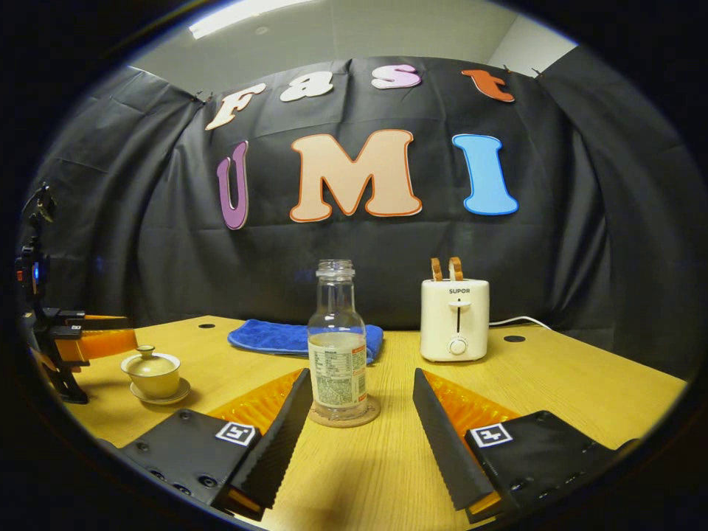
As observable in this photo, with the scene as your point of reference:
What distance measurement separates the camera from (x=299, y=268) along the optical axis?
1.942 feet

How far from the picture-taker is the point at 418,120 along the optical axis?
51.5 cm

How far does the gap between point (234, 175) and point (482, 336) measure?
0.78 meters

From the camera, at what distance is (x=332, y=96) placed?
0.58 meters

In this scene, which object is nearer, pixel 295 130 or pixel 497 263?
pixel 497 263

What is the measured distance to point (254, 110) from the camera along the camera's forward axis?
644 millimetres

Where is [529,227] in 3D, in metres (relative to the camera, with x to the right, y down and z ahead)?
(0.422, -0.109, 0.449)

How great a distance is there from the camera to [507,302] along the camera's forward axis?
476 millimetres

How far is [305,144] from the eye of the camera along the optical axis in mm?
570

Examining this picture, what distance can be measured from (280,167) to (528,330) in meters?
0.80

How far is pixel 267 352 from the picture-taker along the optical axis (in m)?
0.38

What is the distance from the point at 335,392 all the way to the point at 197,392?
0.20m

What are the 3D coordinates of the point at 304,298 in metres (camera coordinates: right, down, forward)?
(-0.129, 0.097, 0.602)

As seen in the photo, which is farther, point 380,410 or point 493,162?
point 493,162

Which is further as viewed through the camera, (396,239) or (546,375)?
(396,239)

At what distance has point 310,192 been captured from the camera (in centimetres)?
56.4

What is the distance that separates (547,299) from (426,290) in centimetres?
39.7
